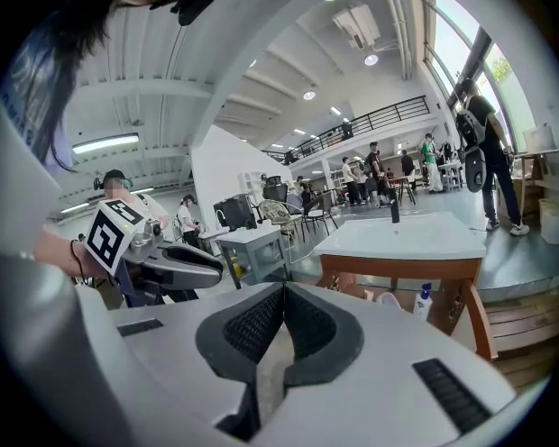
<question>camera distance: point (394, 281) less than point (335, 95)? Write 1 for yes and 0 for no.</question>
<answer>1</answer>
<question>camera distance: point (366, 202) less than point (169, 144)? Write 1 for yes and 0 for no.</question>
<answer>0</answer>
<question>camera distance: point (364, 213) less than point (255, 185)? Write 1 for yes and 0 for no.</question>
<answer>1</answer>
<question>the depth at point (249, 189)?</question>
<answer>4.09 m</answer>
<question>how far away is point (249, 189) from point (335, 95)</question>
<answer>5.24 m</answer>
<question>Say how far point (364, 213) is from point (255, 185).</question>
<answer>3.25 m</answer>
